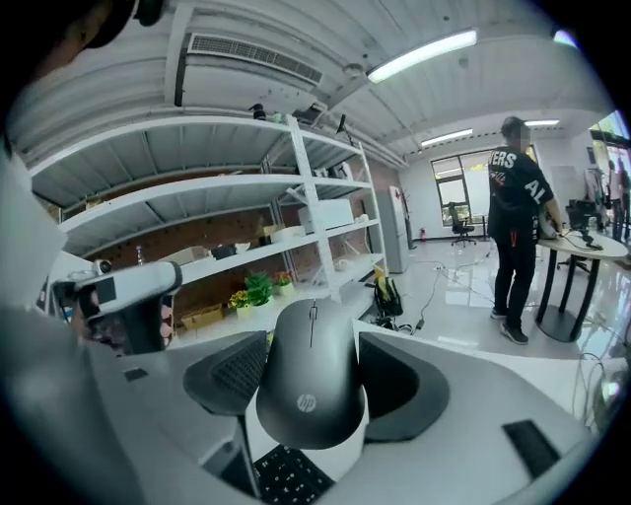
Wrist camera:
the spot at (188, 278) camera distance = 2 feet
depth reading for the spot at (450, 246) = 10 feet
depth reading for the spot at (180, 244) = 3 feet
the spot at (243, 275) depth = 4 feet
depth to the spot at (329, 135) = 6 feet
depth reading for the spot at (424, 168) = 12 feet
